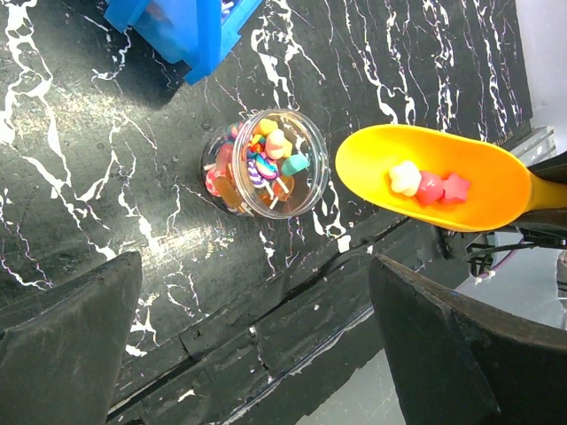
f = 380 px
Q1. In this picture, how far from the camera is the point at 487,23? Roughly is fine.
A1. Maybe 59 centimetres.

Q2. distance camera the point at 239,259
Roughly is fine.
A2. It's 34 centimetres away.

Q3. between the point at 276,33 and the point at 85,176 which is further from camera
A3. That's the point at 276,33.

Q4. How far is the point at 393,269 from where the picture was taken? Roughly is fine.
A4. Somewhere near 13 centimetres.

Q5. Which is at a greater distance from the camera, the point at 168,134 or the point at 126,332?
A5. The point at 168,134, by depth.

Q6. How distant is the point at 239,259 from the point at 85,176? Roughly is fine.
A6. Estimated: 14 centimetres.

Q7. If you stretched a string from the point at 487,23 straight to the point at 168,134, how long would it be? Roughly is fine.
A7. About 54 centimetres, straight-line.

